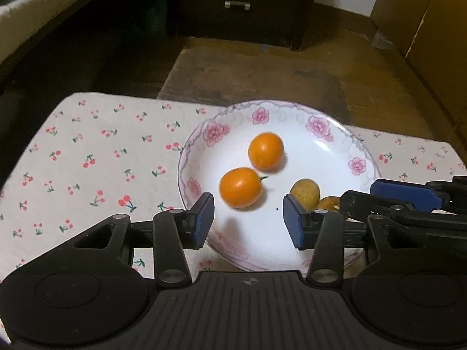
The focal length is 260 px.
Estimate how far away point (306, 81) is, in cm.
39.7
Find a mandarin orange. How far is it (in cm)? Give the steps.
Position in the image: (265, 151)
Edge pixels: (250, 143), (281, 159)
Apparent span = √((281 - 250)² + (159 - 143)²) = 35 px
Real span ≈ 3.3 cm
Distance from the camera = focal length · real span / apparent span = 260 · 3.3 / 35 = 24.5 cm
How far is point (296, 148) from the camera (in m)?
0.271
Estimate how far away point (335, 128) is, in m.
0.266
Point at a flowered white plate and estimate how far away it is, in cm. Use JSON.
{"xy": [323, 151], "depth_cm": 26.8}
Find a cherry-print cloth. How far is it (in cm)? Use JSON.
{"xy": [104, 155], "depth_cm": 23.6}
